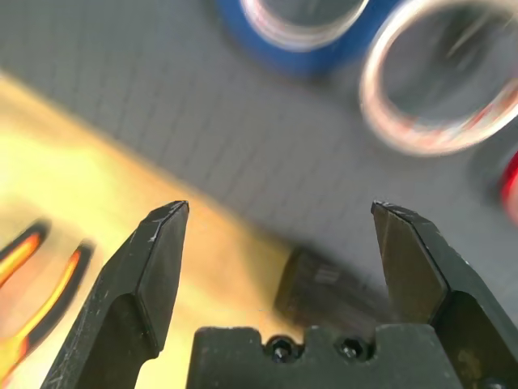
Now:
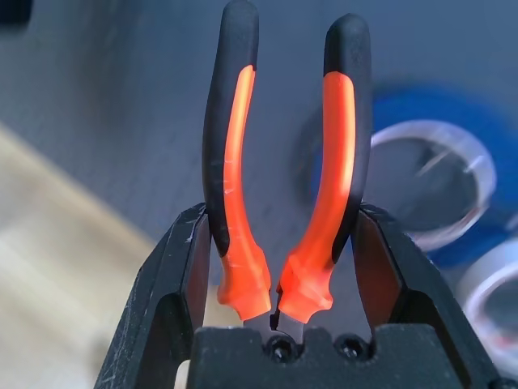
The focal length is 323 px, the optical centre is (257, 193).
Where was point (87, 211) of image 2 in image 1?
out of view
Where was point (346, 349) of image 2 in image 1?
on the gripper
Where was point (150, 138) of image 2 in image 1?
out of view
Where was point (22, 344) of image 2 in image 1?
out of view
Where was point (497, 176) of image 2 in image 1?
out of view
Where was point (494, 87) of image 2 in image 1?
out of view
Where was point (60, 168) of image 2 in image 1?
out of view
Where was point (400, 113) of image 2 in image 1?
out of view
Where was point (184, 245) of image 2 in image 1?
on the gripper
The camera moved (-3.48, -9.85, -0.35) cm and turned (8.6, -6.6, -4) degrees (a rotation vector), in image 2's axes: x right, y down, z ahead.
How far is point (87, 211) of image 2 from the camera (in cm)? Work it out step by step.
Match in image 1: out of view, so can't triangulate
Estimated depth ≈ 34.6 cm
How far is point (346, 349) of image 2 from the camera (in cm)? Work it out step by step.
Match in image 1: it moves with the camera, so can't triangulate
Estimated depth ≈ 6.7 cm
